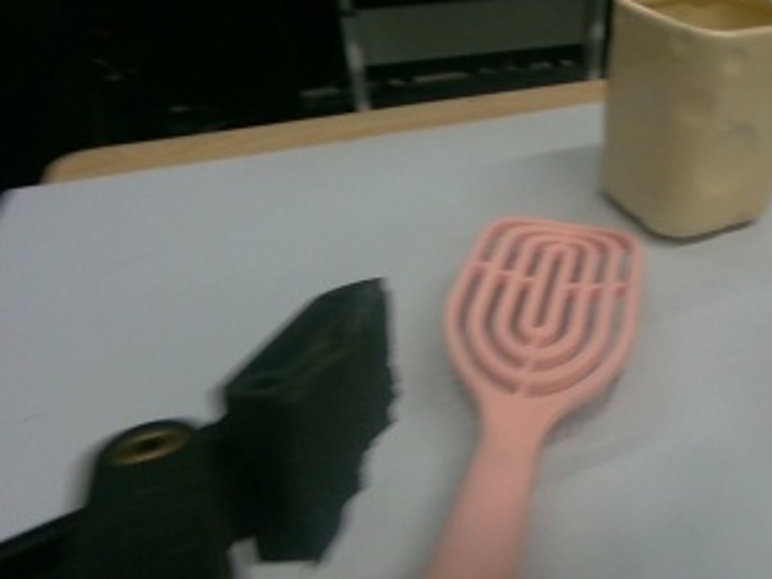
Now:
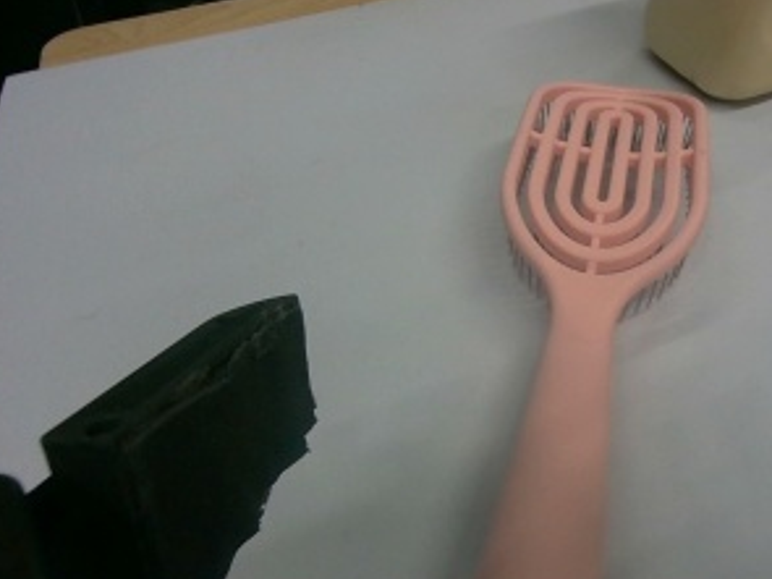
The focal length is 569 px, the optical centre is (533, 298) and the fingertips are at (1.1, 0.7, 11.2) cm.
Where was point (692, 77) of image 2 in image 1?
[639, 216]
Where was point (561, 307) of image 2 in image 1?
[490, 426]
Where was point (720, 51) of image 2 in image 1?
[662, 195]
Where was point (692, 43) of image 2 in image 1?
[638, 188]
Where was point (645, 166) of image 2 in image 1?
[581, 295]
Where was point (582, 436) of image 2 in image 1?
[496, 544]
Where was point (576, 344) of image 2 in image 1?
[500, 461]
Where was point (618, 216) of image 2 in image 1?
[552, 341]
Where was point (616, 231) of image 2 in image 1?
[548, 355]
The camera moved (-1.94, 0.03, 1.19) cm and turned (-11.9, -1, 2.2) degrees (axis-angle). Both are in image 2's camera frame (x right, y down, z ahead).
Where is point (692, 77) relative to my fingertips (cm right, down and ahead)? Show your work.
Same point in image 1: (639, 216)
Lens distortion: small
Without the rotation = (639, 216) rotated by (11.9, 1, -2.2) degrees = (650, 85)
Shift in x = 650 − 692 = -42 px
Pixels from centre = 650 − 533 = 117 px
Depth = (focal length × move right − pixels from centre × move ahead) / shift = (569 × (-1.94) − 117 × 1.19) / (-42) = (-1103.86 − 139.23) / (-42) = -1243.09 / (-42) = 29.6 cm
Right of the camera = (x − centre x) × depth / focal length = (692 − 533) × 29.6 / 569 = 8.3 cm
Down from the camera = (y − centre y) × depth / focal length = (77 − 298) × 29.6 / 569 = -11.5 cm
Offset = (right, down, depth) − fingertips = (8.3, -11.5, 29.6) − (1.1, 0.7, 11.2) = (7.2, -12.2, 18.4) cm
Between the fingers? no
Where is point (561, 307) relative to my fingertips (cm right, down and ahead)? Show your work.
Same point in image 1: (490, 426)
Lens distortion: small
Without the rotation = (490, 426) rotated by (11.9, 1, -2.2) degrees = (504, 307)
Shift in x = 504 − 561 = -57 px
Pixels from centre = 504 − 533 = -29 px
Depth = (focal length × move right − pixels from centre × move ahead) / shift = (569 × (-1.94) − (-29) × 1.19) / (-57) = (-1103.86 − (-34.51)) / (-57) = -1069.35 / (-57) = 18.8 cm
Right of the camera = (x − centre x) × depth / focal length = (561 − 533) × 18.8 / 569 = 0.9 cm
Down from the camera = (y − centre y) × depth / focal length = (307 − 298) × 18.8 / 569 = 0.3 cm
Offset = (right, down, depth) − fingertips = (0.9, 0.3, 18.8) − (1.1, 0.7, 11.2) = (-0.2, -0.4, 7.6) cm
Between the fingers? no
